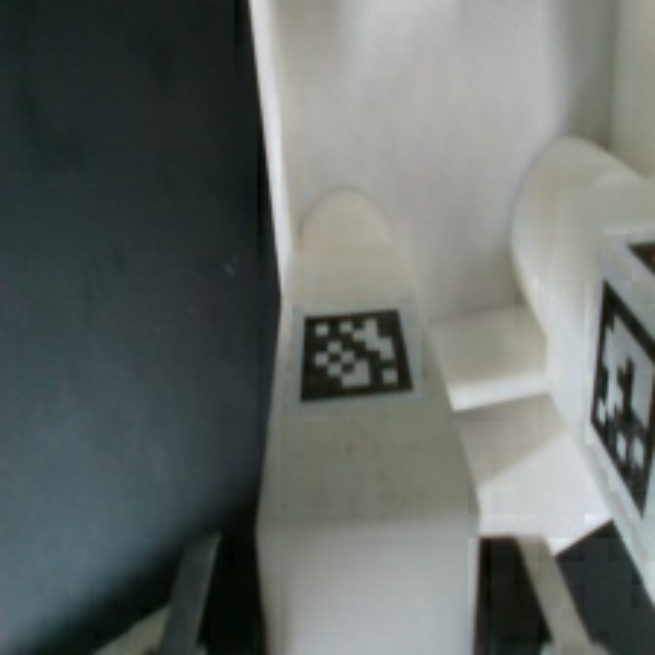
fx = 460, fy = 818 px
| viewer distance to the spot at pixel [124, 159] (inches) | 5.8 |
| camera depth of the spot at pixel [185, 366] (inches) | 6.3 |
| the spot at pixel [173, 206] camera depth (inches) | 5.9 |
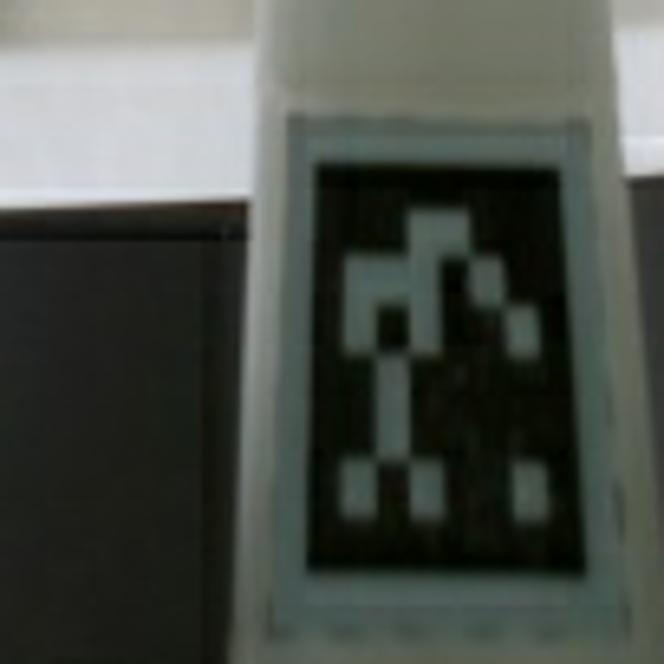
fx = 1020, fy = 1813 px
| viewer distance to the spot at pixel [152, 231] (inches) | 9.1 |
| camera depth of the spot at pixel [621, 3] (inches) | 6.9 |
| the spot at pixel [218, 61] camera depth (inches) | 6.9 |
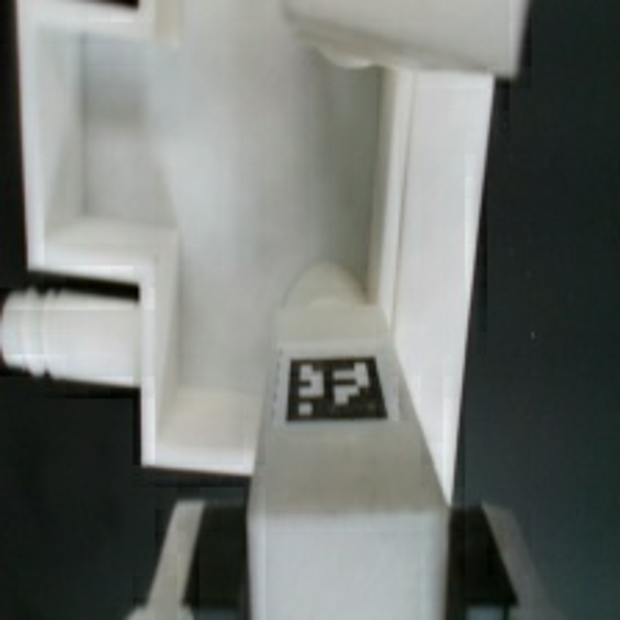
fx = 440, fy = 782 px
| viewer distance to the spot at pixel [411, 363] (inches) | 5.0 |
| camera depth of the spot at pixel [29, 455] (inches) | 6.3 |
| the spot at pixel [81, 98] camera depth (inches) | 5.5 |
